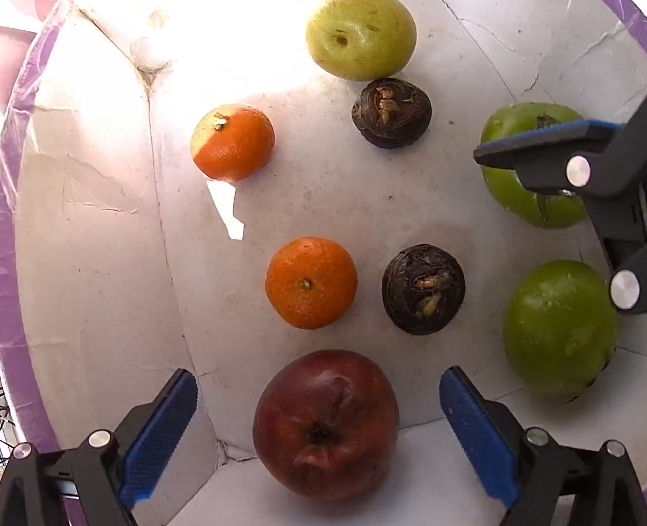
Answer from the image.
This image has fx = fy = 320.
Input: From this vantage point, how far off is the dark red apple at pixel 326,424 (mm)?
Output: 105 millimeters.
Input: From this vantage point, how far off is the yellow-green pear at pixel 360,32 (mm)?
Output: 132 millimeters.
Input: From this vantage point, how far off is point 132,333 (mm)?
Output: 132 millimeters.
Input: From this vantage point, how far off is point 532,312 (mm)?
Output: 115 millimeters.
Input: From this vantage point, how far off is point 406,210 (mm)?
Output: 171 millimeters.
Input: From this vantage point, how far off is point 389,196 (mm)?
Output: 173 millimeters.
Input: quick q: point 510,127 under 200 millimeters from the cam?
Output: Yep.
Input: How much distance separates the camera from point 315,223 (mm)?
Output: 178 millimeters.
